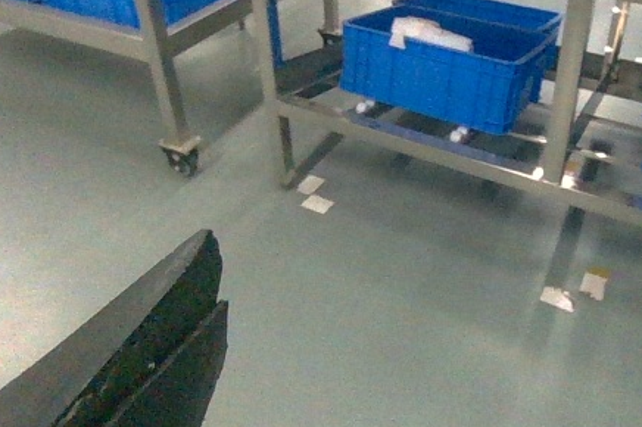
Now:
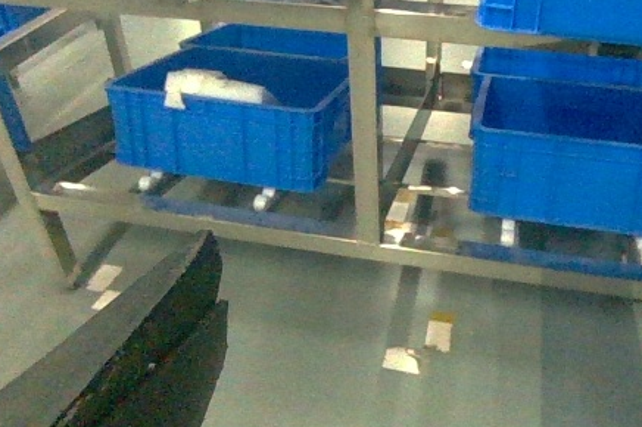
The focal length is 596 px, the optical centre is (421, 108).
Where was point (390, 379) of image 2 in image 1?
[546, 310]
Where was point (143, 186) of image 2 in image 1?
[360, 109]
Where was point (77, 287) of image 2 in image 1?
[290, 188]
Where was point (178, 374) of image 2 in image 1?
on the gripper
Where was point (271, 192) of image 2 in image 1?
[465, 130]
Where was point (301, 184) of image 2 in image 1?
[492, 127]
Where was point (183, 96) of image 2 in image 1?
[405, 38]
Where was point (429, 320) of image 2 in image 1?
[585, 271]
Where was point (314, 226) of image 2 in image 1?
[501, 160]
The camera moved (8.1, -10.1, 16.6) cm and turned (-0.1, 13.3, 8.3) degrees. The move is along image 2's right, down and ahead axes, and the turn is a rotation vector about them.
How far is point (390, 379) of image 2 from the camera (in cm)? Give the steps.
In image 1: (546, 310)
Lens distortion: small
Corrected for the turn = (546, 310) rotated by (0.1, -13.3, -8.3) degrees = (433, 294)
Disparity in y = 294 - 379 = -85 px
Pixels from centre = 294 - 108 = 186 px
Depth = (focal length * move down - pixels from centre * move ahead) / disparity = (596 * (-10.1) - 186 * 16.6) / (-85) = (-6019.6 - 3087.6) / (-85) = -9107.2 / (-85) = 107.1 cm
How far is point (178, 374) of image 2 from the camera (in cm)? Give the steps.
In image 1: it moves with the camera, so can't triangulate
Depth ~ 8.6 cm
